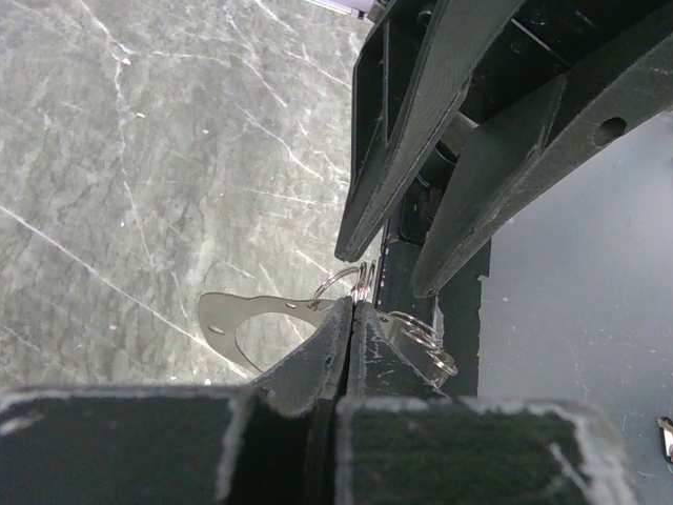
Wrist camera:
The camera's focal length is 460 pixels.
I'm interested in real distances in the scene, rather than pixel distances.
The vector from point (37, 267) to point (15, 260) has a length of 18mm.
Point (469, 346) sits 460mm from the camera.
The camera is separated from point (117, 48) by 524mm.
